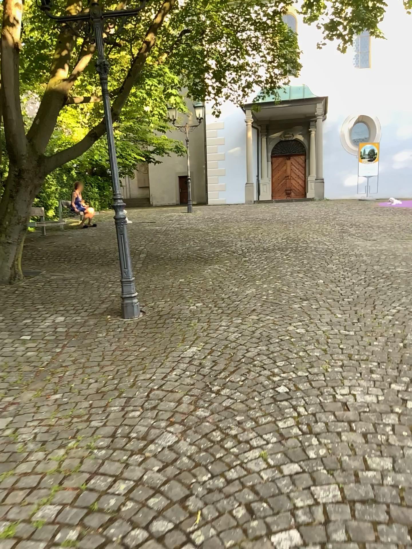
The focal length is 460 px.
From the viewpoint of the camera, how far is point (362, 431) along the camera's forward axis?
2.15 metres

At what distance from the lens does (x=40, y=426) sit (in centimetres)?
253

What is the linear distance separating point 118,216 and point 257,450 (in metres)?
3.00

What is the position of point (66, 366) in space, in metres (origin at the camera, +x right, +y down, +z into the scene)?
(-1.05, 0.75, 3.47)

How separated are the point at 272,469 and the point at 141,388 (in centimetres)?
119

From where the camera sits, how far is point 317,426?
2225 millimetres

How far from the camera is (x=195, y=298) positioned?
193 inches

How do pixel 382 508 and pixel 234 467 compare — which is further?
pixel 234 467

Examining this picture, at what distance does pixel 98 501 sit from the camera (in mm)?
1836

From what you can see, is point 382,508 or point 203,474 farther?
point 203,474

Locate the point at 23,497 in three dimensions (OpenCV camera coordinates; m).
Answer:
(-0.76, 0.96, 1.92)

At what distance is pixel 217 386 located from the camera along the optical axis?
9.15 feet

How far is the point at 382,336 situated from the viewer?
334cm

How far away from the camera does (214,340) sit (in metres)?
3.60

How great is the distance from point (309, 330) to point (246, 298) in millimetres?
1171

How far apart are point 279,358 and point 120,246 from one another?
2.02m

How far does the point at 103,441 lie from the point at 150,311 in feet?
8.03

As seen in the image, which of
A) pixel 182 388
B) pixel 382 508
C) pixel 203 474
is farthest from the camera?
pixel 182 388

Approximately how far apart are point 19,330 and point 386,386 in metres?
3.45

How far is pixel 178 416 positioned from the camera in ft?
8.09

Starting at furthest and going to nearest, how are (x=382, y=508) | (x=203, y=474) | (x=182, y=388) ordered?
(x=182, y=388) > (x=203, y=474) > (x=382, y=508)

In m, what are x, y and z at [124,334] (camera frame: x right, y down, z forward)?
(-0.73, 0.60, 4.12)
